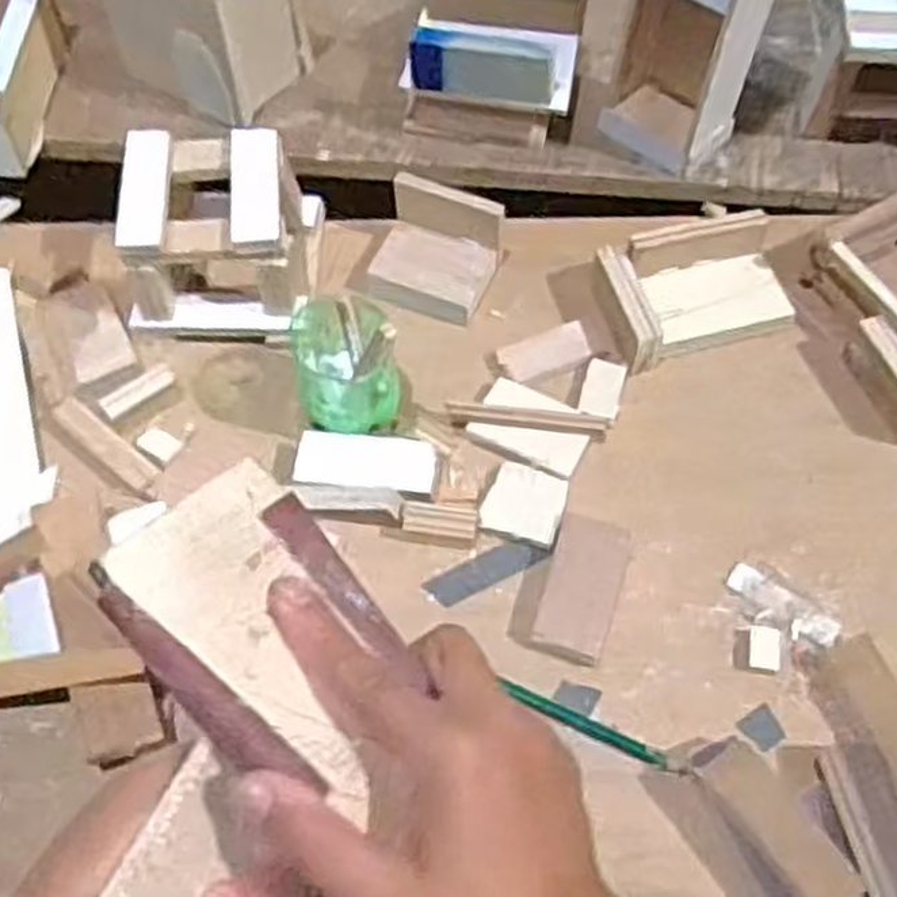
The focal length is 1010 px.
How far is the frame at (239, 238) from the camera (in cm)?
62.4
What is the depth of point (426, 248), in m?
0.625
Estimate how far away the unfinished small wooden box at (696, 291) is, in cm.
64.3
